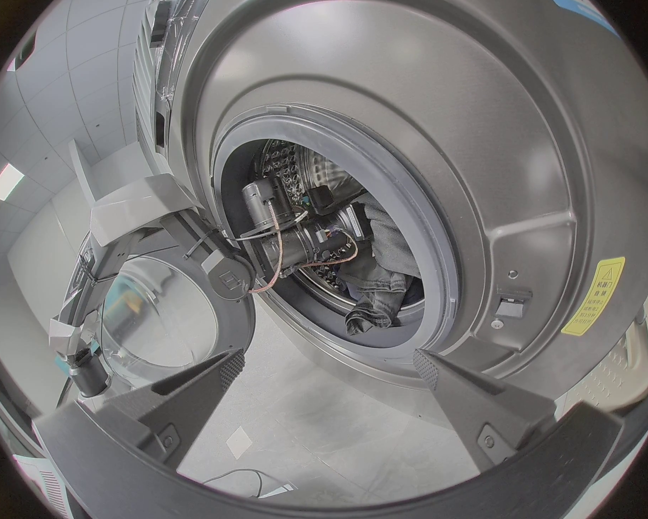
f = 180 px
Quick one: depth of the point at [274, 339]? Tell me briefly.
Depth: 76.4 cm.
What's the distance between the point at [274, 339] and the point at [435, 328]? Tell me briefly.
Looks like 77.3 cm.
Distance of the point at [204, 195] from the lens? Tell me briefly.
Estimated at 26.5 cm.
Depth estimate for the point at [435, 328], please. Tell me briefly.
11.9 cm from the camera.
